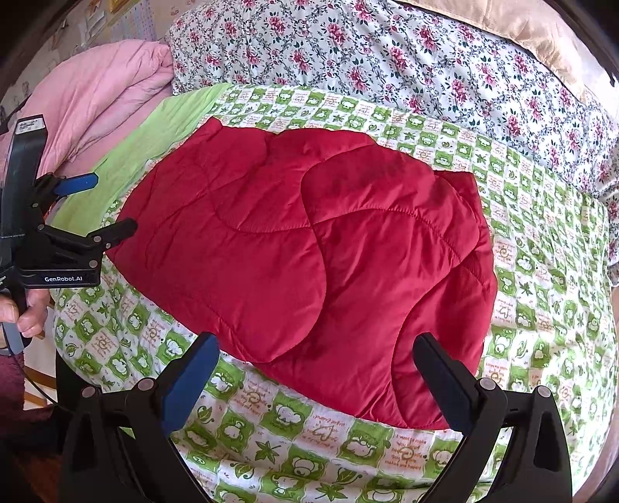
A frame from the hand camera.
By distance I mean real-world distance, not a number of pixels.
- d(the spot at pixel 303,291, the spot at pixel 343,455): 15cm
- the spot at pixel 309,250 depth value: 19cm
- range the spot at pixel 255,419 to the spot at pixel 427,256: 22cm
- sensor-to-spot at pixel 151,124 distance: 54cm
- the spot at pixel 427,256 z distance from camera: 18cm
